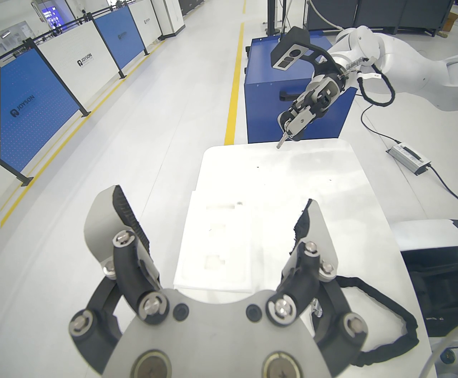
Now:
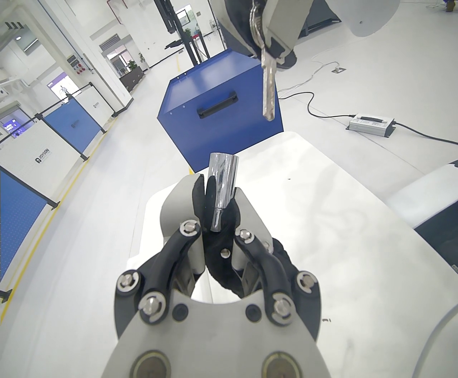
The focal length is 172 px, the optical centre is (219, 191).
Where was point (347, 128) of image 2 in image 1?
[387, 151]
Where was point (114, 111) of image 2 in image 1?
[162, 33]
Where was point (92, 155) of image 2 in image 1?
[130, 75]
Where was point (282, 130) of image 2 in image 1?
[337, 136]
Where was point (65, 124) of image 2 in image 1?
[112, 32]
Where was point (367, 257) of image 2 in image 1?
[362, 250]
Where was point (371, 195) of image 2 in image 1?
[383, 216]
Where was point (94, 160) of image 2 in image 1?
[131, 82]
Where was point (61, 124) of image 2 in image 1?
[109, 31]
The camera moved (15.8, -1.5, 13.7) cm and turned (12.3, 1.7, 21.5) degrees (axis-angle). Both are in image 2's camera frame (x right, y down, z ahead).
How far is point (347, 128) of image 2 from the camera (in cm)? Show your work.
Match in image 1: (387, 151)
Lens distortion: too large to triangulate
Depth by eye ≈ 134.1 cm
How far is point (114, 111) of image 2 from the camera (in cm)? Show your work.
Match in image 1: (162, 33)
Lens distortion: too large to triangulate
Depth by eye ≈ 540.6 cm
